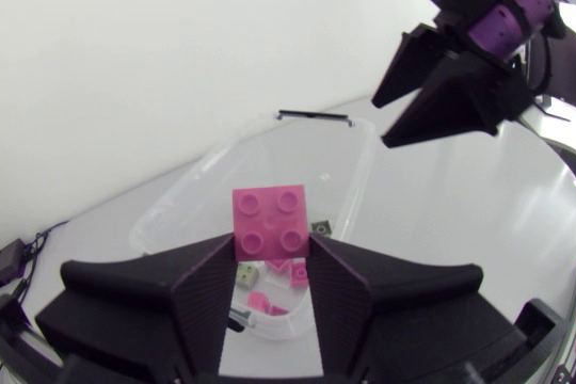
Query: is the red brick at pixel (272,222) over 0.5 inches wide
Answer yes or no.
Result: yes
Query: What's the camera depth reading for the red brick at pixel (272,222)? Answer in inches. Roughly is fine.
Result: 4
